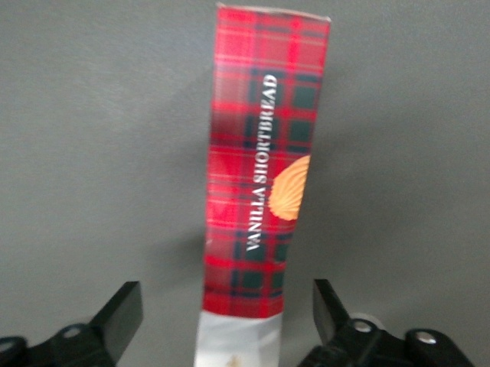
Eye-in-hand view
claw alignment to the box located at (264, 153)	right 19 mm and up 73 mm
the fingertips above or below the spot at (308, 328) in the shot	above
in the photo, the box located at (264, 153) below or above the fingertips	above
